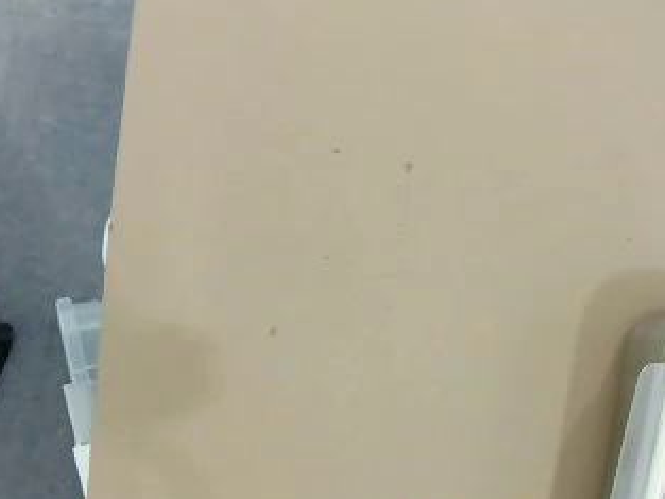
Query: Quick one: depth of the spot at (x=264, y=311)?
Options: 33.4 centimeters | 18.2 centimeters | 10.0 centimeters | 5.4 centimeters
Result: 33.4 centimeters
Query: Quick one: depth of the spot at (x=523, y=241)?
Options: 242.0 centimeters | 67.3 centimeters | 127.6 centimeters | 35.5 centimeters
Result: 35.5 centimeters
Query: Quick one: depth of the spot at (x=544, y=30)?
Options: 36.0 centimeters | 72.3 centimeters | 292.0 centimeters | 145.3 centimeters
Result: 36.0 centimeters
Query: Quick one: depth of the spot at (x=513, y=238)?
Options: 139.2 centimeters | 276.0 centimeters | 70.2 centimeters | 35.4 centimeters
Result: 35.4 centimeters
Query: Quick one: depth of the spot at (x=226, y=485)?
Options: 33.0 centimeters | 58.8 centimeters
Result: 33.0 centimeters
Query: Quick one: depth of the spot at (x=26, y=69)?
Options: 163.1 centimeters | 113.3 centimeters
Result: 113.3 centimeters
